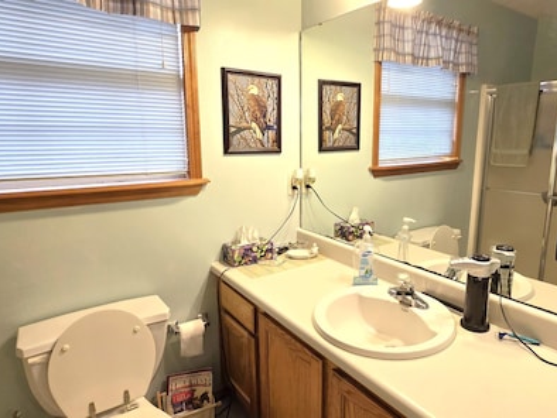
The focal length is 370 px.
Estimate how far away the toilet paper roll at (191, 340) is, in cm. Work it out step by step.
Edge pixels: (191, 319), (191, 357)
Physical size ~ 17.7 cm
Size in the image = 357 - 319 = 38 px
Distance from the camera = focal length * physical size / size in the image = 370 * 17.7 / 38 = 172.3 cm
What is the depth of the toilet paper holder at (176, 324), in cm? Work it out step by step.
Edge pixels: (168, 328), (209, 319)
Physical size ~ 20.5 cm
Size in the image = sqrt((209 - 168)**2 + (328 - 319)**2) = 42 px
Distance from the camera = focal length * physical size / size in the image = 370 * 20.5 / 42 = 180.6 cm
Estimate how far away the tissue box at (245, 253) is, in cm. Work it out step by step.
Edge pixels: (221, 255), (277, 251)
Physical size ~ 28.5 cm
Size in the image = sqrt((277 - 221)**2 + (255 - 251)**2) = 56 px
Distance from the camera = focal length * physical size / size in the image = 370 * 28.5 / 56 = 188.3 cm
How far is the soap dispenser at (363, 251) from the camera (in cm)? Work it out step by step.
Edge pixels: (365, 224), (365, 285)
Physical size ~ 26.0 cm
Size in the image = 285 - 224 = 61 px
Distance from the camera = focal length * physical size / size in the image = 370 * 26.0 / 61 = 157.7 cm
